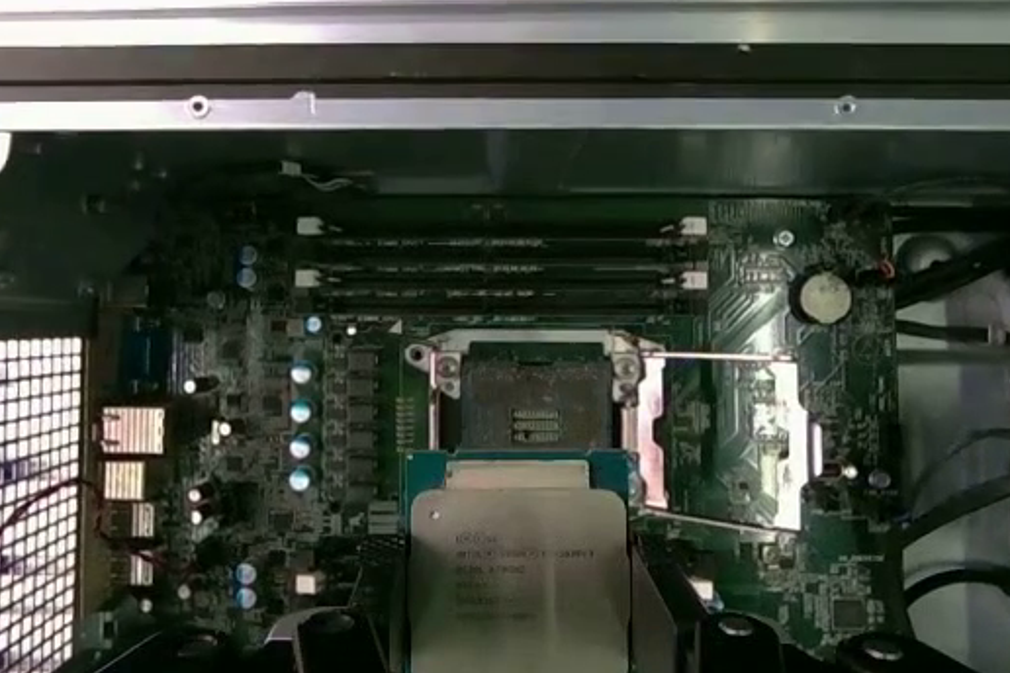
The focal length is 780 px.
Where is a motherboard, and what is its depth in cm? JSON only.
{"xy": [329, 341], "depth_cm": 31.0}
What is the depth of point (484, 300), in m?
0.310
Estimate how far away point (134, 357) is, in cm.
30.3
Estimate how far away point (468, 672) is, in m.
0.150
